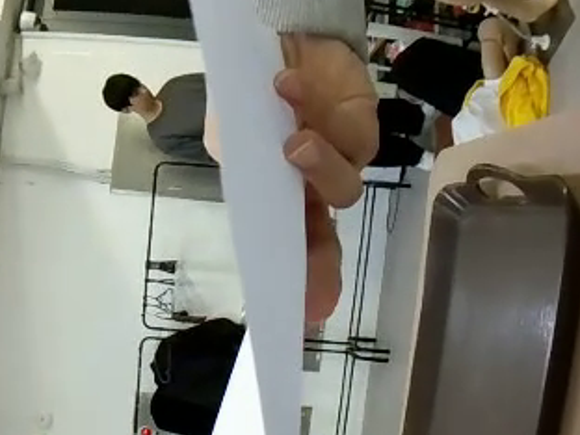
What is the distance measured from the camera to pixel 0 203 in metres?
4.172

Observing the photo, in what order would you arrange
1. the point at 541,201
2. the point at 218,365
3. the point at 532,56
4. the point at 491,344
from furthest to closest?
1. the point at 218,365
2. the point at 532,56
3. the point at 491,344
4. the point at 541,201

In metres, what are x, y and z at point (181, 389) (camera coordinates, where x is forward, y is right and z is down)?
(4.028, -0.675, 1.062)

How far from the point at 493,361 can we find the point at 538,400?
0.307ft

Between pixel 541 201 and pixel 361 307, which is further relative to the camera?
pixel 361 307

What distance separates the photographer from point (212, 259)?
4.244 metres

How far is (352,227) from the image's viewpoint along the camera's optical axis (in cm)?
434.1

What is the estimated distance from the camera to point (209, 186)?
425.7cm

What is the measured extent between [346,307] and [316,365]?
43.5cm

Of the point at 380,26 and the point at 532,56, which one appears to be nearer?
the point at 532,56

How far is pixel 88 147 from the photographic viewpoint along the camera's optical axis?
166.29 inches

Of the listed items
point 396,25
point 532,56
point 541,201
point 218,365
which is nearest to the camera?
point 541,201

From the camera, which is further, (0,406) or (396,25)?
(0,406)

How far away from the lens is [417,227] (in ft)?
12.534

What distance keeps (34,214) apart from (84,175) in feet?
1.390

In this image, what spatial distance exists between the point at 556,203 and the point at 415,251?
3.359 m

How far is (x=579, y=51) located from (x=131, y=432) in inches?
140.64

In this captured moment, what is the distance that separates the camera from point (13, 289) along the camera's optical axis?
4.160 meters

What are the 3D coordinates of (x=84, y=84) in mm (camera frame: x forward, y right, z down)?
(4243, -1336, -904)

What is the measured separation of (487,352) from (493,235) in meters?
0.107

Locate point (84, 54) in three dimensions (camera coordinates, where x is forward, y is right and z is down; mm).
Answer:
(4253, -1344, -1112)

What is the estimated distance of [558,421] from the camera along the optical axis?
1.427 ft

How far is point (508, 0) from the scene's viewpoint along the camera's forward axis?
2238 millimetres
